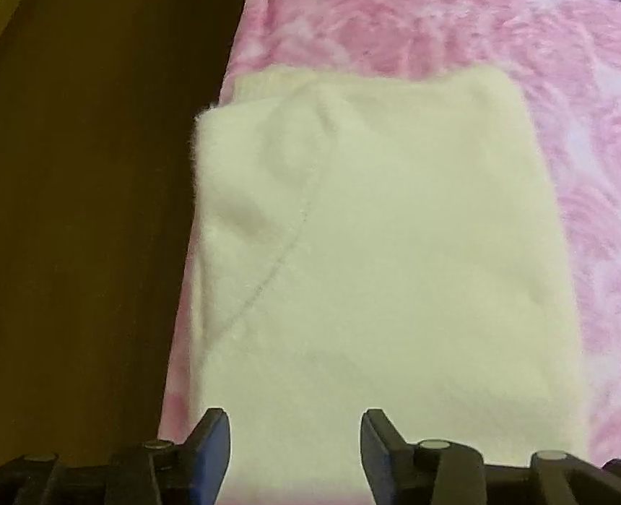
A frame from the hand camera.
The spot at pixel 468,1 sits 18.2 inches from the camera.
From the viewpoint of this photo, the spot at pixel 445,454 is 3.8 inches away.
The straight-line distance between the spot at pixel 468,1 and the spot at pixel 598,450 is 15.9 inches.
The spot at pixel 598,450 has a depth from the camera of 11.1 inches.
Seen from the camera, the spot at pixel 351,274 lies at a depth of 11.4 inches.
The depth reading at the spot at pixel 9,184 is 37.5 inches.
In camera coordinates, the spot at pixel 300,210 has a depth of 11.9 inches.
